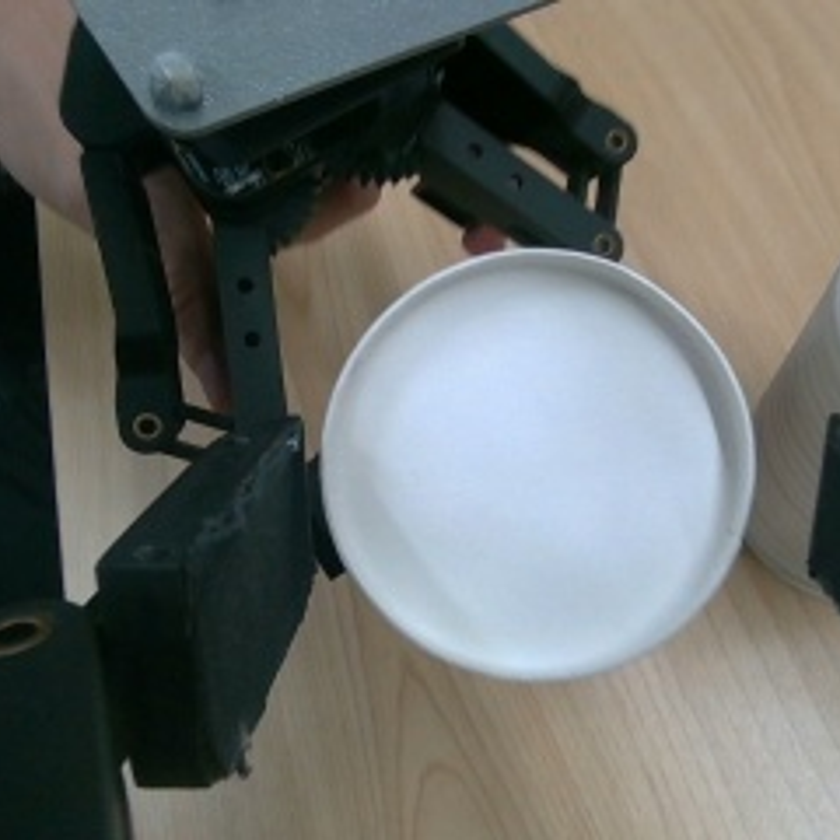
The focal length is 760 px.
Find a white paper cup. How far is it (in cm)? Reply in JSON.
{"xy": [540, 439], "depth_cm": 11.9}
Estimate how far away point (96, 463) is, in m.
0.27
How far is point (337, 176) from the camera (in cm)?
14.5
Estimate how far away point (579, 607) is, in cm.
11.7
